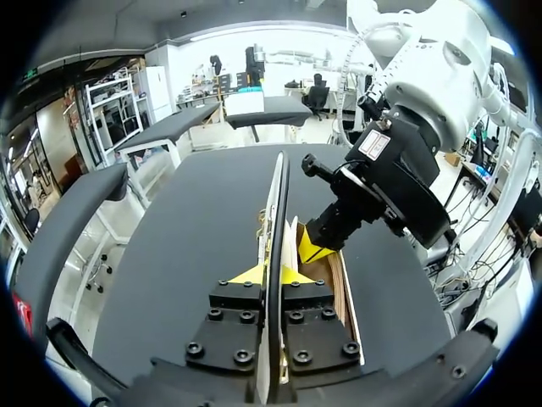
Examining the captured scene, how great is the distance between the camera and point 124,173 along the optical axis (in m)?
0.794

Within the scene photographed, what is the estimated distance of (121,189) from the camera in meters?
0.795

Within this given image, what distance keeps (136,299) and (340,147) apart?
34.04 inches

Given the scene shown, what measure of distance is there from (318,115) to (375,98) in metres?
4.917

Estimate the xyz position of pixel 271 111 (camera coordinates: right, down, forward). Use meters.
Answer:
(0.005, -0.754, 1.370)

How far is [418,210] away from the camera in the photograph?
8.7cm

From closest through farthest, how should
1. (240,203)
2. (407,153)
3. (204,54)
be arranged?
1. (407,153)
2. (240,203)
3. (204,54)

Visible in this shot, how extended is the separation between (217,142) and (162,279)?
3.164 metres

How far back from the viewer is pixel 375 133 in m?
0.133

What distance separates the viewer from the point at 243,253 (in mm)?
340

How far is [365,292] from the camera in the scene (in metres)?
0.255

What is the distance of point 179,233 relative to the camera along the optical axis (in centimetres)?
38.5

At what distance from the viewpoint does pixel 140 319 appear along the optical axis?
212 millimetres

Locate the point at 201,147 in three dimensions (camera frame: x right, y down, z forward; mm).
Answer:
(-1250, -979, 2949)

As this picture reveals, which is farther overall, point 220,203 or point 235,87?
point 235,87

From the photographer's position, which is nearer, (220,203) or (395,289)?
(395,289)

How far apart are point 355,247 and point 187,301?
34.0 centimetres

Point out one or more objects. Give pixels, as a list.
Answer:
- bag [343,297]
